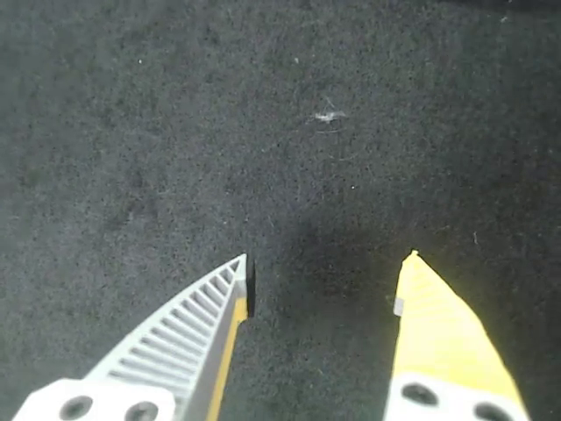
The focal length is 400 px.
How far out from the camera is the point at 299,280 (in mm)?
145

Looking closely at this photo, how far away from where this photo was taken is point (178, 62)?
14.4 centimetres

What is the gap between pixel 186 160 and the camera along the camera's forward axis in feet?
0.480

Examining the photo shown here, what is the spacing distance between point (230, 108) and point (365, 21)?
2.18 inches

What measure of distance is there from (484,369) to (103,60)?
15.0 centimetres

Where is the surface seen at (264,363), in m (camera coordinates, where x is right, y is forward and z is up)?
(-0.003, 0.147, -0.058)

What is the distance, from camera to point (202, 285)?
0.110m

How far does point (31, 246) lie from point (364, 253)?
125 millimetres

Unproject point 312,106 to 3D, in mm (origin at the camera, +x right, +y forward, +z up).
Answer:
(15, 141, 35)

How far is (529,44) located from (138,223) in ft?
0.495

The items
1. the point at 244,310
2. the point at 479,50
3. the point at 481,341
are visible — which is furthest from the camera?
the point at 479,50

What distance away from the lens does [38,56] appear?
149mm

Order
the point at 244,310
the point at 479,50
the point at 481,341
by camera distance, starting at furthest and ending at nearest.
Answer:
the point at 479,50 > the point at 244,310 > the point at 481,341

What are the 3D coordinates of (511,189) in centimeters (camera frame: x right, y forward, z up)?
(8.3, 13.8, 0.6)

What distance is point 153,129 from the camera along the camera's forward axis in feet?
0.481

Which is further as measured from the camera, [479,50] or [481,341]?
[479,50]

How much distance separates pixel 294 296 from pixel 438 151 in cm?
7.2

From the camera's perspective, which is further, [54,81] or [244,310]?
[54,81]

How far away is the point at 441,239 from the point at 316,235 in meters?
0.043

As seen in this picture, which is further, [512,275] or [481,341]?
[512,275]

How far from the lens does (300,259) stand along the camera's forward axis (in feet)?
0.474

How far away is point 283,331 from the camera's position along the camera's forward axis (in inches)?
5.76

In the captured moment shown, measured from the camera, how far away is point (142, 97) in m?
0.146
